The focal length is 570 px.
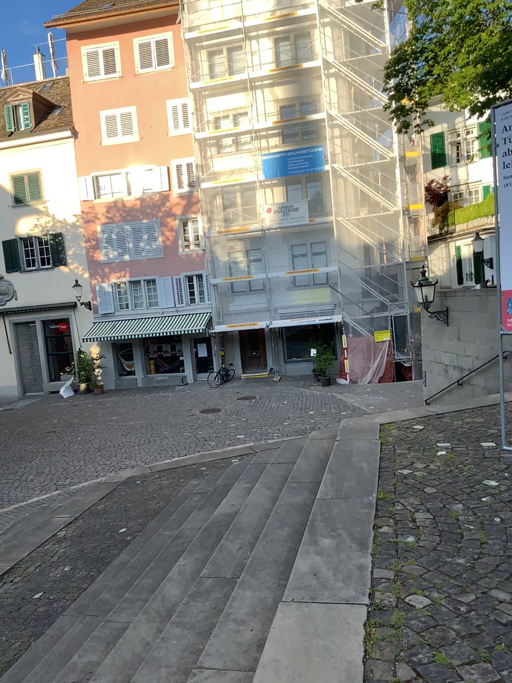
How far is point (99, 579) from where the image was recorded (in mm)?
4730

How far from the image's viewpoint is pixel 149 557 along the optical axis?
452 cm

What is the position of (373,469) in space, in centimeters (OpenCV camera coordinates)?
(86, 99, 414)

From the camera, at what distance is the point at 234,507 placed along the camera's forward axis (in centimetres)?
459

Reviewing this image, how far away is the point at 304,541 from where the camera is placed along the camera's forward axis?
300 cm

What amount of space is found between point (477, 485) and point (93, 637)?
2.54m

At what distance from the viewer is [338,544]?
9.59 ft

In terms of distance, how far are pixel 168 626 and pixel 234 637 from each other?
69 centimetres

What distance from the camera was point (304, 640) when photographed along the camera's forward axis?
210cm

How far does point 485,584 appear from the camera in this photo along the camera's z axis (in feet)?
8.03

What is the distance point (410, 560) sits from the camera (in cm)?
271

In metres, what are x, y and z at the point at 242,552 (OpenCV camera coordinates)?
(-0.07, 1.32, 3.44)

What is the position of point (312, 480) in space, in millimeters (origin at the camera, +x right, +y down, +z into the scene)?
(433, 1107, 4309)

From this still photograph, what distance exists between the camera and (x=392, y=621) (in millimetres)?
2217
